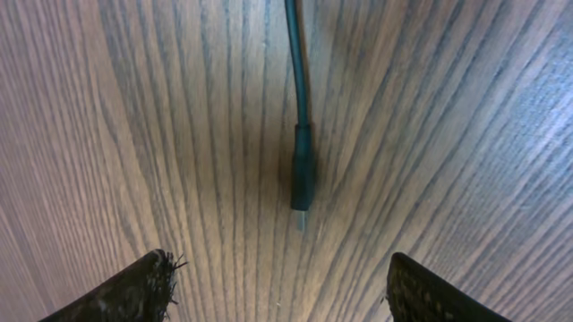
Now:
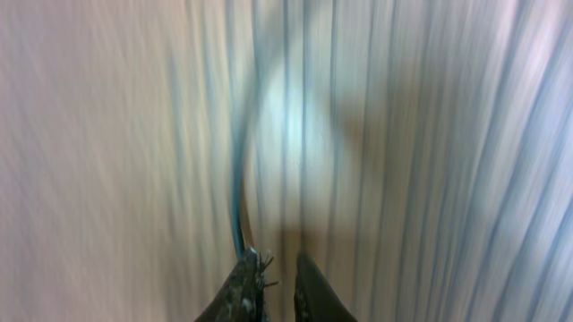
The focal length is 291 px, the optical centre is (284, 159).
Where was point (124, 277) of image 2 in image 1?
out of view
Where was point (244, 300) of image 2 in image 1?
on the gripper
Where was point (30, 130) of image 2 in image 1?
out of view
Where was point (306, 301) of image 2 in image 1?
on the gripper
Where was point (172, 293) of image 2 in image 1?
out of view
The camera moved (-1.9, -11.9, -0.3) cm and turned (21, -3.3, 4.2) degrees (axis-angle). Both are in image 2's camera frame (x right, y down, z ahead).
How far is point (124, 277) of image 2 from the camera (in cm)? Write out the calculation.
In image 1: out of view, so can't triangulate
Depth by eye ≈ 14.3 cm
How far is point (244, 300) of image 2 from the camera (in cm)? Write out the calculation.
In image 1: it moves with the camera, so can't triangulate
Depth by eye ≈ 6.3 cm
